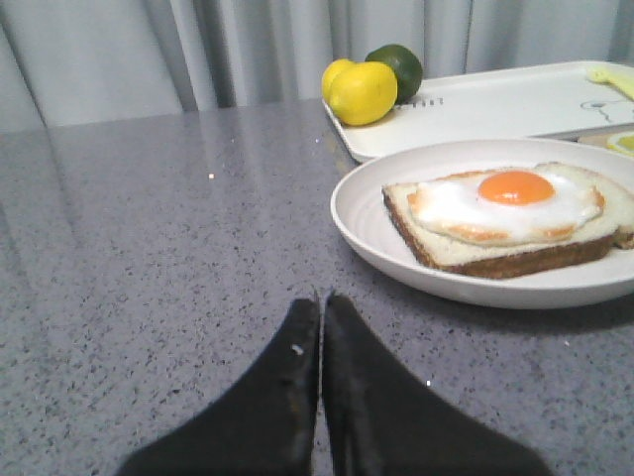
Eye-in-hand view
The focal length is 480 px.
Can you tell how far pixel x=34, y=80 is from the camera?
66 centimeters
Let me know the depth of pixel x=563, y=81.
62 centimeters
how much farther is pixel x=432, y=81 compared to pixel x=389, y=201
33 centimeters
